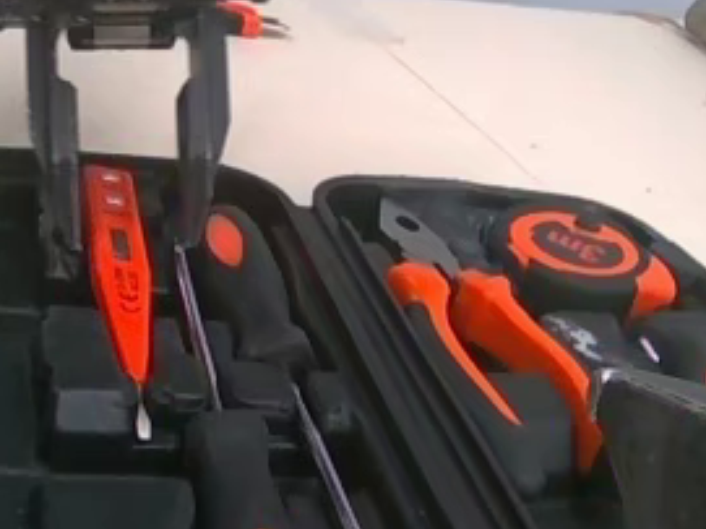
measured depth of the spot at (160, 504) ... 23 cm
distance between the spot at (571, 459) and the spot at (160, 504) ... 12 cm
further back: the spot at (571, 459) or the spot at (272, 235) ... The spot at (272, 235)
range to the spot at (256, 499) ... 23 cm
depth of the spot at (561, 300) ... 36 cm
camera proximity the spot at (22, 334) vs the spot at (332, 230) ... The spot at (22, 334)
true distance the spot at (561, 300) to the spot at (22, 334) ... 18 cm
real distance the spot at (272, 235) to the spot at (332, 230) ... 2 cm
